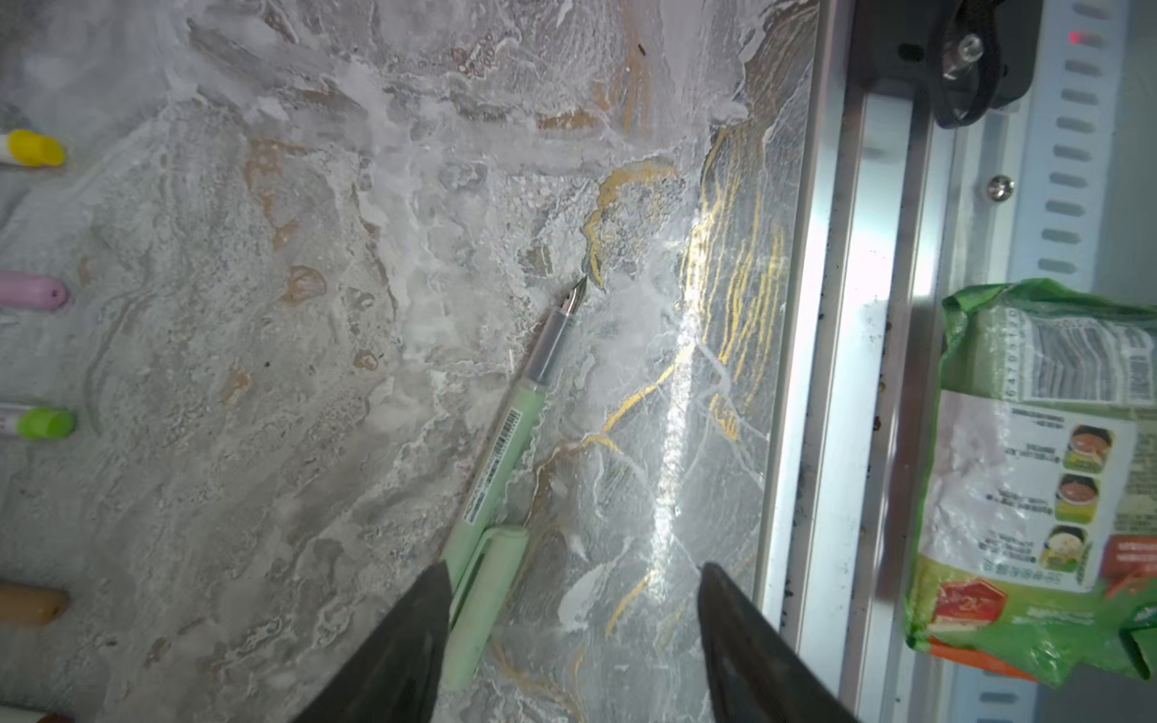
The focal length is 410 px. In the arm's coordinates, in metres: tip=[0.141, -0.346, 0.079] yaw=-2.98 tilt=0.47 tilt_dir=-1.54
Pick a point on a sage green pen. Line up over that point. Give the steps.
Sage green pen: pixel (501, 452)
Where the gripper would land: (559, 493)
Gap right in the image ≈ -0.021 m
Gap up in the image ≈ 0.019 m
Image right, in the arm's axes = (cos(yaw), sin(yaw)) = (cos(-2.98), sin(-2.98)) = (-0.987, -0.161)
Image up, in the arm's axes = (-sin(yaw), cos(yaw)) = (0.161, -0.987)
Move = gap right · image right + gap up · image up = -0.021 · (-0.987, -0.161) + 0.019 · (0.161, -0.987) = (0.024, -0.015) m
Target = tip + move = (0.141, -0.346) + (0.024, -0.015) = (0.165, -0.361) m
Length of the move = √(0.024² + (-0.015)²) = 0.028 m
Lined up before moving (within 0.02 m)? 0.028 ≥ 0.02, so no
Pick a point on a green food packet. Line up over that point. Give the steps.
Green food packet: pixel (1033, 469)
Where the gripper would land: (559, 493)
Gap right in the image ≈ 0.167 m
Gap up in the image ≈ 0.012 m
Image right, in the arm's axes = (cos(yaw), sin(yaw)) = (cos(-2.98), sin(-2.98)) = (-0.987, -0.161)
Image up, in the arm's axes = (-sin(yaw), cos(yaw)) = (0.161, -0.987)
Move = gap right · image right + gap up · image up = 0.167 · (-0.987, -0.161) + 0.012 · (0.161, -0.987) = (-0.163, -0.039) m
Target = tip + move = (0.141, -0.346) + (-0.163, -0.039) = (-0.022, -0.385) m
Length of the move = √((-0.163)² + (-0.039)²) = 0.168 m
Lined up before moving (within 0.02 m)? 0.168 ≥ 0.02, so no
